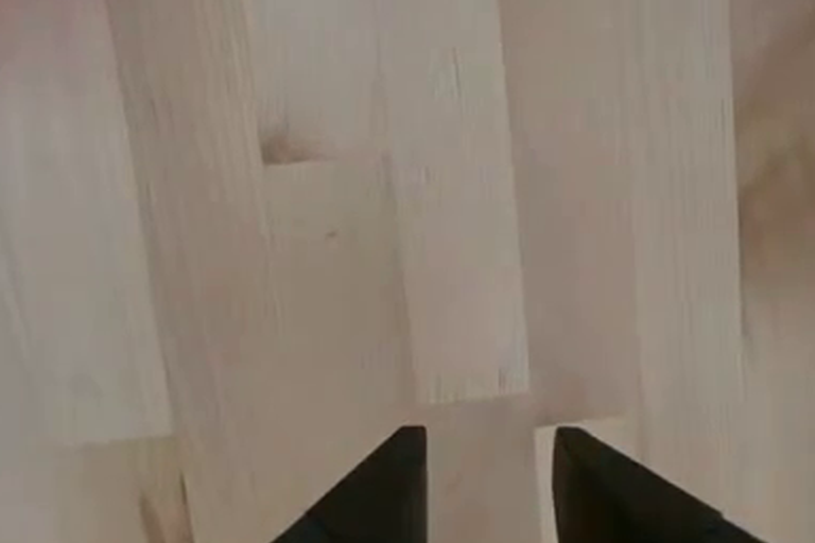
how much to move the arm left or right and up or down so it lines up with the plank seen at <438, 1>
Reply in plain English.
The offset is 6 millimetres left and 85 millimetres up.
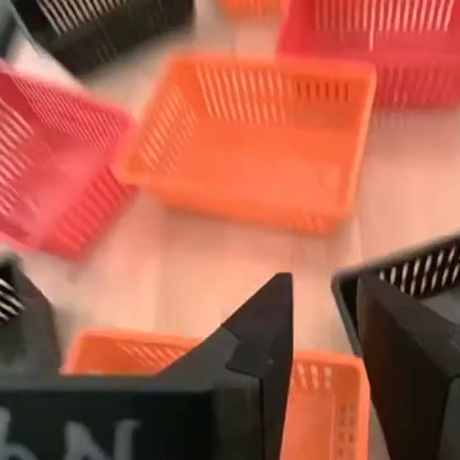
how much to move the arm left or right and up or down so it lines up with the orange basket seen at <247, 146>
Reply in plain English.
The offset is 39 millimetres left and 6 millimetres up.
